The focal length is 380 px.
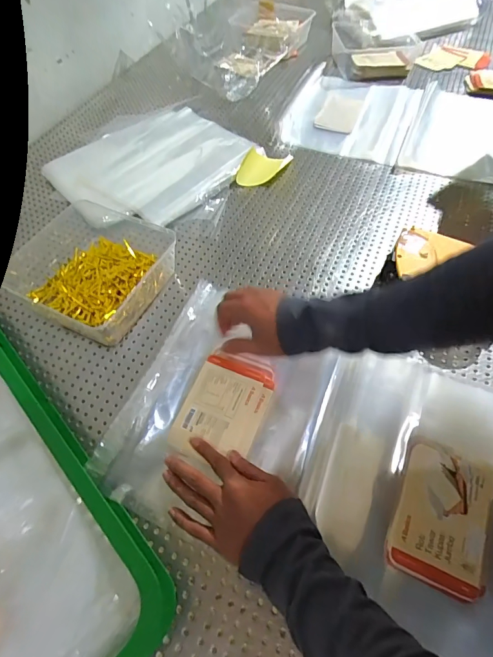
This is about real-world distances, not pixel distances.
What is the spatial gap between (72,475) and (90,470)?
0.057 metres

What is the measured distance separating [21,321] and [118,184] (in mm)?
322

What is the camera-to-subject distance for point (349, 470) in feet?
1.470

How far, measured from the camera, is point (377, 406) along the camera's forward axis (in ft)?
1.576

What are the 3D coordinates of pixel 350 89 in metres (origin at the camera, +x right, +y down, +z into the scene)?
(0.249, -0.576, 0.920)

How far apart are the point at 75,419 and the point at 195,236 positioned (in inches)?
13.97

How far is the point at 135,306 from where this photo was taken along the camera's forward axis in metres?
0.565

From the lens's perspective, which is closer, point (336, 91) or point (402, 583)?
point (402, 583)

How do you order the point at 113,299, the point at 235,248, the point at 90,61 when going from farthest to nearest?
the point at 90,61 > the point at 235,248 > the point at 113,299

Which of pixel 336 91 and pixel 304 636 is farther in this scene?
pixel 336 91

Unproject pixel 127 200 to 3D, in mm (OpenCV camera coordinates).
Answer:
(-219, -235, 701)

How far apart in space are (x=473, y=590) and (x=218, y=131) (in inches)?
33.28

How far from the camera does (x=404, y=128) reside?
32.69 inches

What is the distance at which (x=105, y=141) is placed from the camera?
0.805 m

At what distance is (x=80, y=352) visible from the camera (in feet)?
1.760

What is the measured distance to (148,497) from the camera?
435 millimetres

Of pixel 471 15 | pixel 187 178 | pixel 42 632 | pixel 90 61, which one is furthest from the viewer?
pixel 471 15

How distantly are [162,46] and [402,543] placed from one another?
3.828 feet

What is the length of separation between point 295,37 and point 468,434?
3.415 feet

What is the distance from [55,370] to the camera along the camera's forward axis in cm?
52.2

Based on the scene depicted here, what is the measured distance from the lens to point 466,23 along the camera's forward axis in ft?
3.819

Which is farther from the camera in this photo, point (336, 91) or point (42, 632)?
point (336, 91)

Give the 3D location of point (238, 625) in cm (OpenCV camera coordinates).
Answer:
(-0.8, 29.2, 37.5)
